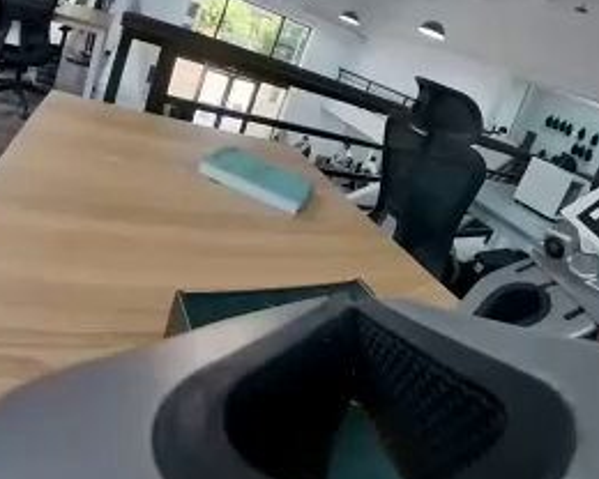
Distance from the spot at pixel (164, 137) to the table at (97, 261)?
0.513 metres
What's the z-distance of the spot at pixel (201, 236) from the camera?
0.584 metres
In this picture, how far from the camera is the table at (97, 261)?
0.445 metres
Which of the spot at pixel (236, 31) and the spot at pixel (104, 148) is at the front, depth-wise?
The spot at pixel (104, 148)
